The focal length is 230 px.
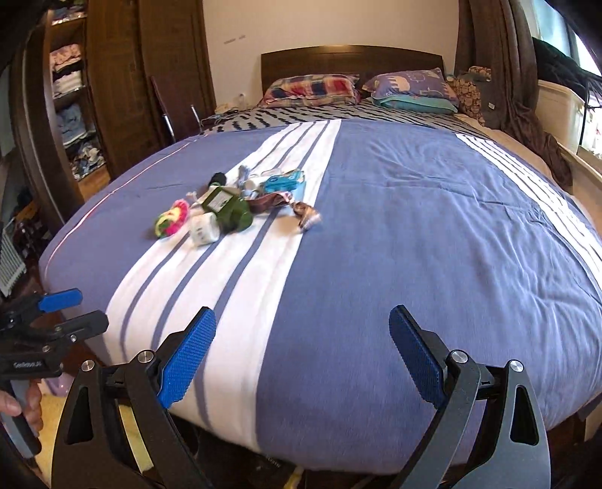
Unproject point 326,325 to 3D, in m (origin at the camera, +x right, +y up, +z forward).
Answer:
(0.018, -0.054, 0.155)

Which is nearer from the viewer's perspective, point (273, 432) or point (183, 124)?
point (273, 432)

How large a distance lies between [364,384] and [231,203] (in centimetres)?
22.9

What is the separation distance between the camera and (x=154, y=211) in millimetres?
345

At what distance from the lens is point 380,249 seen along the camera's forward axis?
0.206 m

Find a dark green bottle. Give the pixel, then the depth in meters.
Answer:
(228, 211), 0.255 meters

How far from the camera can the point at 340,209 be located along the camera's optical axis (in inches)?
10.60

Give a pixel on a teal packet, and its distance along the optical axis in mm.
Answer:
[282,184], 272 mm

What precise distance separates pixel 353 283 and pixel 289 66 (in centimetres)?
192.5

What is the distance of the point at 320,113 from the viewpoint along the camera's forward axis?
40.56 inches

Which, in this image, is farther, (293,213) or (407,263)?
(293,213)

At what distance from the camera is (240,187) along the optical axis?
0.306 meters

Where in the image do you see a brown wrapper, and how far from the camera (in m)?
(307,213), 0.237 m

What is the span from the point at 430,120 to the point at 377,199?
3.285 feet

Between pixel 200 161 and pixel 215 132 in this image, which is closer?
pixel 200 161

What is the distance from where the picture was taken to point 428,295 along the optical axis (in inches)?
6.27

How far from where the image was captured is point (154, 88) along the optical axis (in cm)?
108.9

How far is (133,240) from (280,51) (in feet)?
6.244

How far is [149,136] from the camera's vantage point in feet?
4.081

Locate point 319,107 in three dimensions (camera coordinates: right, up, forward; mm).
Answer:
(117, 862, 1231)

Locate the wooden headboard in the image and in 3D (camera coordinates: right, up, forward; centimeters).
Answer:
(350, 56), at (38.0, 144.1, 127.5)
